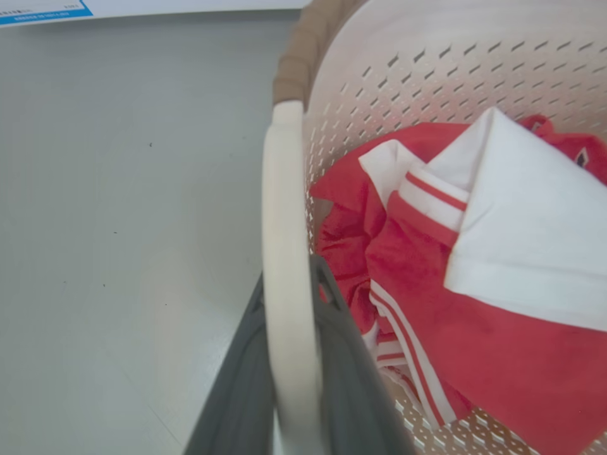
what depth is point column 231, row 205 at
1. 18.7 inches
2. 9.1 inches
2.
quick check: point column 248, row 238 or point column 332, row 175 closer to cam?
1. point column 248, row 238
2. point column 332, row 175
2.
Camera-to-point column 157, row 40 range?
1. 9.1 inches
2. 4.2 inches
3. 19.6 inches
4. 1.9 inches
1.
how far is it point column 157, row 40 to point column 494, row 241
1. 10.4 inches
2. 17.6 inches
1.
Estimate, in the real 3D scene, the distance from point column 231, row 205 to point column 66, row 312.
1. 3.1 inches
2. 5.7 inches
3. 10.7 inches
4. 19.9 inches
2.
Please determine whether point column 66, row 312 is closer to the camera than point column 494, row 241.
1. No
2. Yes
1.
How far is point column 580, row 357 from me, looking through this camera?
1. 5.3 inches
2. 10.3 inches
1.
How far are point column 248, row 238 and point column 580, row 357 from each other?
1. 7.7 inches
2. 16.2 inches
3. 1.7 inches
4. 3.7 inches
1.
